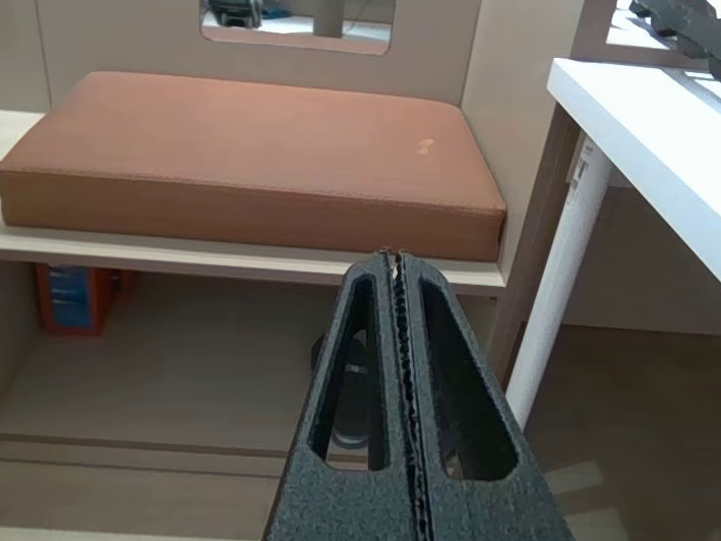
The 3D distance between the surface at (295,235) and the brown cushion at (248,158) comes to 14cm.
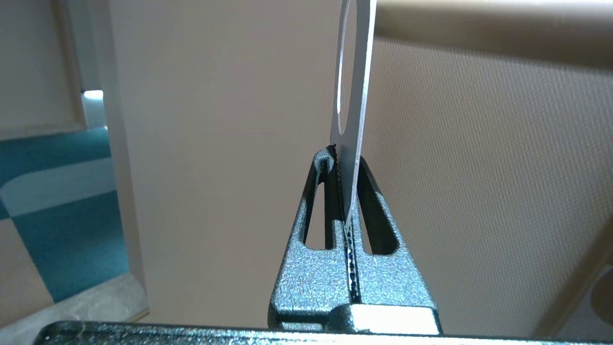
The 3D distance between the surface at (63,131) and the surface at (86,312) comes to 196cm.
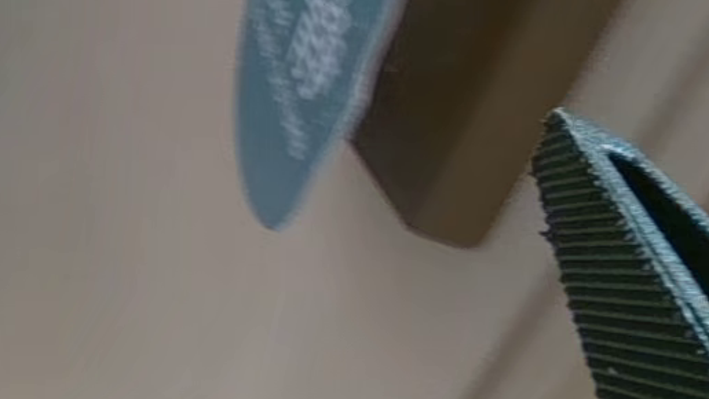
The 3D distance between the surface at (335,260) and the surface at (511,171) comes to 9cm.
